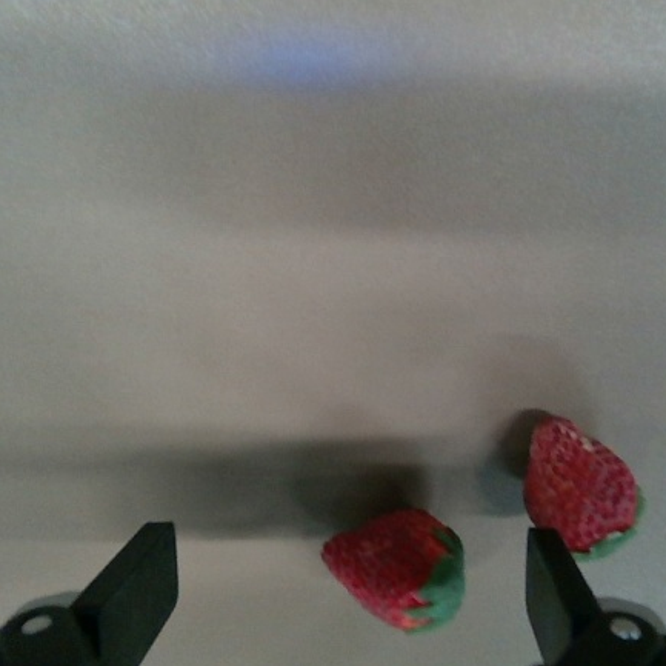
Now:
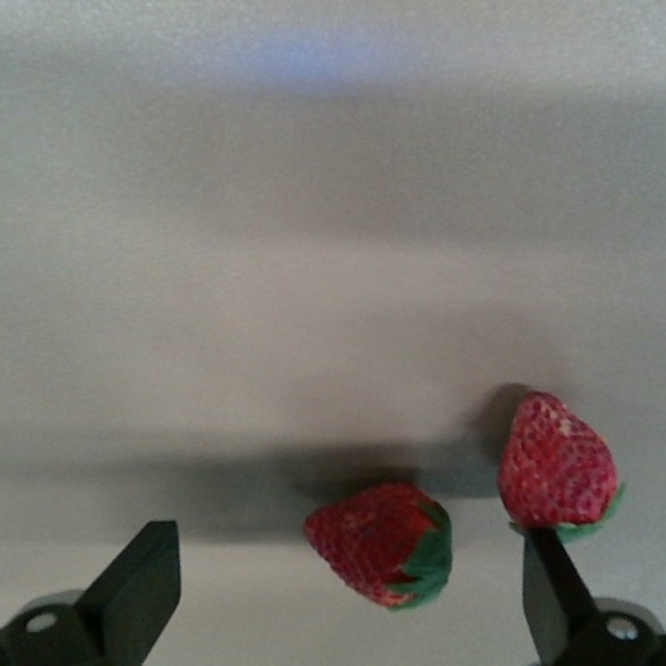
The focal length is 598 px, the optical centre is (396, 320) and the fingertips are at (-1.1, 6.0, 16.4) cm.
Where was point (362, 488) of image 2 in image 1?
[376, 510]
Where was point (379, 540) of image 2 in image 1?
[395, 567]
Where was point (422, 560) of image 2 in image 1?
[437, 586]
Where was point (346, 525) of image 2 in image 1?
[364, 552]
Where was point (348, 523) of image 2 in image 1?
[365, 551]
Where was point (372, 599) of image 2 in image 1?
[390, 622]
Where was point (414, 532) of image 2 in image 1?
[429, 559]
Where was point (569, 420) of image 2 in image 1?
[588, 439]
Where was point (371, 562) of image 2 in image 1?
[388, 588]
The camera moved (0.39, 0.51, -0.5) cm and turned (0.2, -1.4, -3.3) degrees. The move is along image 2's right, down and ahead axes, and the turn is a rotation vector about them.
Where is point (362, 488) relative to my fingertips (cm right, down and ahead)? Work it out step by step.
Match in image 1: (376, 510)
Lens distortion: small
Corrected for the turn = (376, 510) rotated by (-0.2, 1.4, 3.3) degrees = (380, 511)
Disparity in y = 511 − 488 = 23 px
Pixels from centre = 511 − 320 = 191 px
Depth = (focal length × move down − pixels from centre × move ahead) / disparity = (598 × 0.51 − 191 × (-0.5)) / 23 = (304.98 − (-95.5)) / 23 = 400.48 / 23 = 17.4 cm
Right of the camera = (x − centre x) × depth / focal length = (362 − 396) × 17.4 / 598 = -1.0 cm
Down from the camera = (y − centre y) × depth / focal length = (488 − 320) × 17.4 / 598 = 4.9 cm
Offset = (right, down, depth) − fingertips = (-1.0, 4.9, 17.4) − (-1.1, 6.0, 16.4) = (0.1, -1.1, 1.0) cm
Between the fingers? maybe
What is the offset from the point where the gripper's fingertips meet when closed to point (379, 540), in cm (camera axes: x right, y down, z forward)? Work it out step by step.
Match in image 1: (395, 567)
Lens distortion: small
Corrected for the turn = (395, 567) rotated by (-0.2, 1.4, 3.3) degrees = (395, 569)
Disparity in y = 569 − 540 = 29 px
Pixels from centre = 569 − 320 = 249 px
Depth = (focal length × move down − pixels from centre × move ahead) / disparity = (598 × 0.51 − 249 × (-0.5)) / 29 = (304.98 − (-124.5)) / 29 = 429.48 / 29 = 14.8 cm
Right of the camera = (x − centre x) × depth / focal length = (379 − 396) × 14.8 / 598 = -0.4 cm
Down from the camera = (y − centre y) × depth / focal length = (540 − 320) × 14.8 / 598 = 5.4 cm
Offset = (right, down, depth) − fingertips = (-0.4, 5.4, 14.8) − (-1.1, 6.0, 16.4) = (0.7, -0.6, -1.6) cm
Between the fingers? yes
